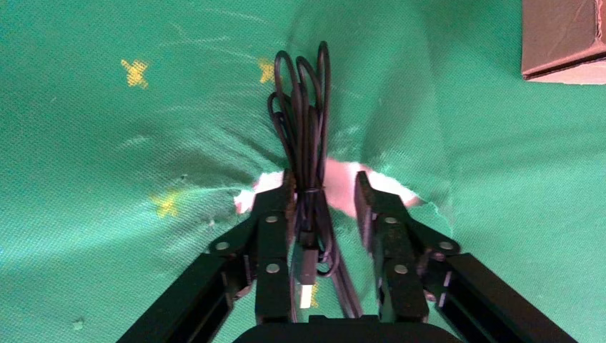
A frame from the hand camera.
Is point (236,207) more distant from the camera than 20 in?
no
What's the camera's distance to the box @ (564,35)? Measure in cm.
approx. 16.2 cm
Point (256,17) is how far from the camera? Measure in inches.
approx. 6.4 in
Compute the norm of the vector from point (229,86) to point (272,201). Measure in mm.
approx. 76 mm
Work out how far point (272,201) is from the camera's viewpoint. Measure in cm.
approx. 11.9 cm
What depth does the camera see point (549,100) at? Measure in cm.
approx. 19.2 cm
